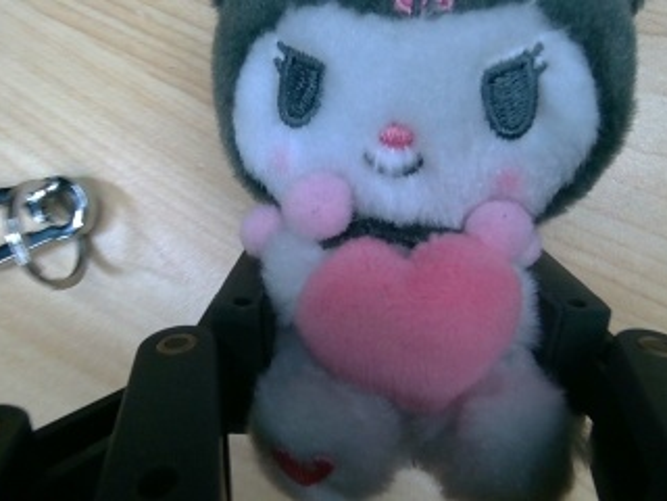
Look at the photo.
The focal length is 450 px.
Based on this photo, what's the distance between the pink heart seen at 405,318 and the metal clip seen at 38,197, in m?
That's roughly 0.117 metres.
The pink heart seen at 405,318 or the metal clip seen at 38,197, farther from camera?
The metal clip, it's more distant.
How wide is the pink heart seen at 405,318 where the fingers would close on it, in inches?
Maybe 1.2 inches.
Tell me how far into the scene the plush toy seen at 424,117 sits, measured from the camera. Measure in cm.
The plush toy seen at 424,117 sits about 6.9 centimetres away.
